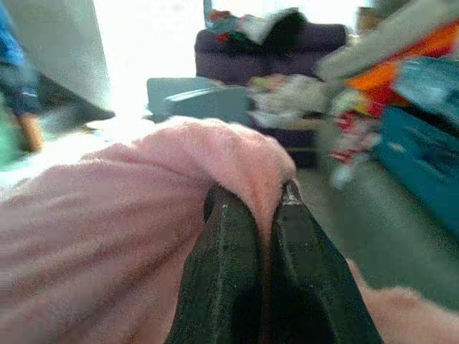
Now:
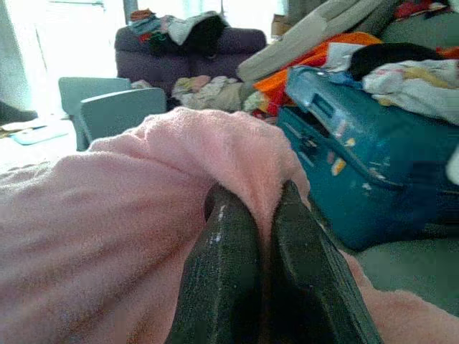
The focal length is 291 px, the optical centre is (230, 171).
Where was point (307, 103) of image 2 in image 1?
[434, 102]
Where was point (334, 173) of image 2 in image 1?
out of view
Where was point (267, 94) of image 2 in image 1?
[368, 93]
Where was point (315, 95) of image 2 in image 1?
[450, 92]
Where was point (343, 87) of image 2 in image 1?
out of view
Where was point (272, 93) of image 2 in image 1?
[375, 91]
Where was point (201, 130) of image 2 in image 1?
moved
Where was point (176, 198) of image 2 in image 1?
moved
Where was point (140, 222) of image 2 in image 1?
moved
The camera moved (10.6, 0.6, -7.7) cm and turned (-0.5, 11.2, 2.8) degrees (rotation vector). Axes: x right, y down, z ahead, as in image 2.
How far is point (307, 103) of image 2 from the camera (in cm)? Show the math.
In image 1: (434, 102)
Lens distortion: small
Corrected for the turn = (434, 102) rotated by (0.5, -11.2, -2.8) degrees = (356, 99)
Shift in x = 356 - 307 = 49 px
Pixels from centre = 356 - 230 = 126 px
Depth = (focal length * move right - pixels from centre * move ahead) / shift = (291 * 10.6 - 126 * (-7.7)) / 49 = (3084.6 - (-970.2)) / 49 = 4054.8 / 49 = 82.8 cm
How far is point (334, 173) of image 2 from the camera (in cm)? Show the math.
In image 1: out of view, so can't triangulate
Depth: about 64.8 cm
